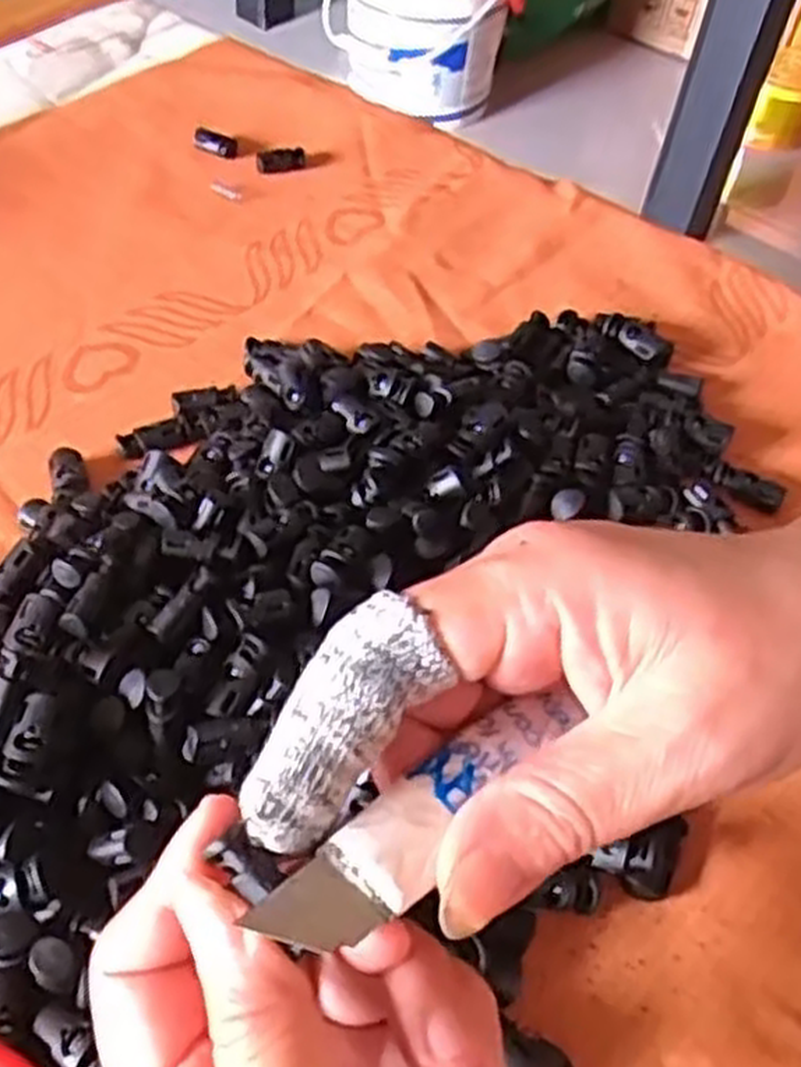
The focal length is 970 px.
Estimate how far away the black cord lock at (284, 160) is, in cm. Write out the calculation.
Opposite edges: (256, 164), (307, 156)
Actual size ≈ 2.8 cm
Size in pixels = √((307 − 256)² + (164 − 156)²) = 52 px
Distance = focal length × actual size / size in pixels = 970 × 2.8 / 52 = 52.2 cm
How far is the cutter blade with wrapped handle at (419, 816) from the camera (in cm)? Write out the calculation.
Opposite edges: (282, 944), (578, 701)
Actual size ≈ 7.6 cm
Size in pixels = √((578 − 282)² + (944 − 701)²) = 383 px
Distance = focal length × actual size / size in pixels = 970 × 7.6 / 383 = 19.2 cm
